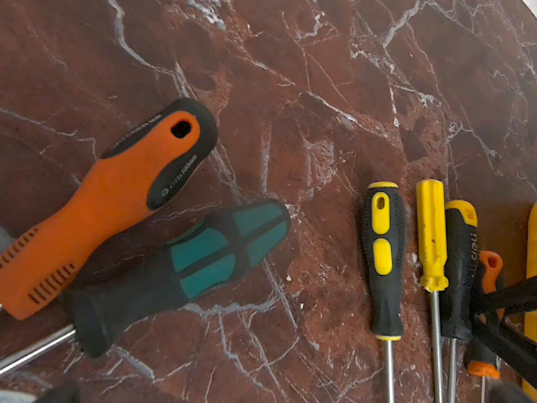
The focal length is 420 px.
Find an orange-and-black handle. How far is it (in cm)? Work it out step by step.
Position in the image: (141, 172)
Edges: (82, 182), (123, 230)
Apparent span = √((123 − 82)² + (230 − 182)²) = 63 px
Actual span ≈ 2.2 cm
Depth = focal length × actual span / apparent span = 420 × 2.2 / 63 = 14.7 cm
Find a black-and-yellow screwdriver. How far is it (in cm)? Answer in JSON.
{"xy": [384, 221], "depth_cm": 24.2}
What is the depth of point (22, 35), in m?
0.171
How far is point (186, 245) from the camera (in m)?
0.167
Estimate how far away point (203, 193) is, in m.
0.203
